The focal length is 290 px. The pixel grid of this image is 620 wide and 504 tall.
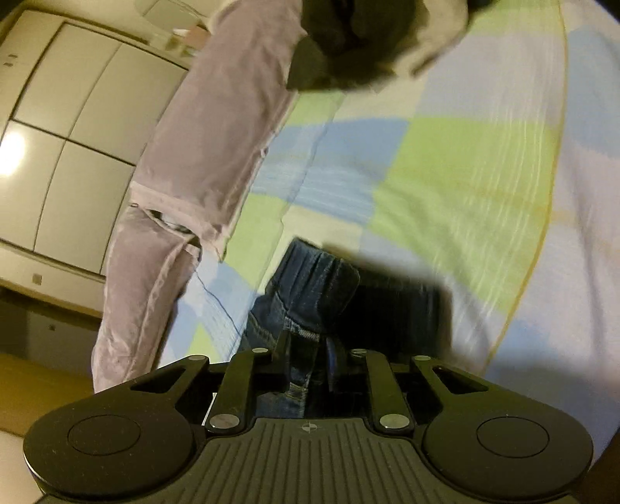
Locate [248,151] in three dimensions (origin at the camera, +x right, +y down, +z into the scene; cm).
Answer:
(-12.6, -24.9, 58.1)

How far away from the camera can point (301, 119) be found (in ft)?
1.608

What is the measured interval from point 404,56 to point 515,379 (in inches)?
14.96

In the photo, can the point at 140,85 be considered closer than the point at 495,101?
No

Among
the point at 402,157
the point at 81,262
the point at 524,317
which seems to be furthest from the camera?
the point at 81,262

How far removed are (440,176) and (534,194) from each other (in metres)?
0.093

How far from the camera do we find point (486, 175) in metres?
0.193

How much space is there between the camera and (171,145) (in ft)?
2.146

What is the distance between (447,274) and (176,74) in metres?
2.249

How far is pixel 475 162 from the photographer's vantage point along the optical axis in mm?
204

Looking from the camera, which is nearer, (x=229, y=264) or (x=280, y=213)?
(x=280, y=213)

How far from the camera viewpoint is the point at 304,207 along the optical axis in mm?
398

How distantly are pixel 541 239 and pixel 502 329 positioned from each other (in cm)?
6.6

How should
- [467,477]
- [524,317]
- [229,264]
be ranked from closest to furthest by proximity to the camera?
[467,477]
[524,317]
[229,264]

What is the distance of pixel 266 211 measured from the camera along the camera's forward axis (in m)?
0.486

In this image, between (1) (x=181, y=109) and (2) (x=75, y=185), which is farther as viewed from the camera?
(2) (x=75, y=185)

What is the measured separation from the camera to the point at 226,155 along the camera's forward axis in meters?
0.590

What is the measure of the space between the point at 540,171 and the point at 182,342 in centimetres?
71.0

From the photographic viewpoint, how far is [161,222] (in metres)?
0.752

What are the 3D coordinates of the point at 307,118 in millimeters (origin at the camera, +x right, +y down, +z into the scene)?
(0, -267, 476)

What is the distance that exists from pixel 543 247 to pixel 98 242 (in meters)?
2.395

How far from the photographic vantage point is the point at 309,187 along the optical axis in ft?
1.328

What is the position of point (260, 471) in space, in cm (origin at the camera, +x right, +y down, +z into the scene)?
(-0.8, 3.7, 4.3)
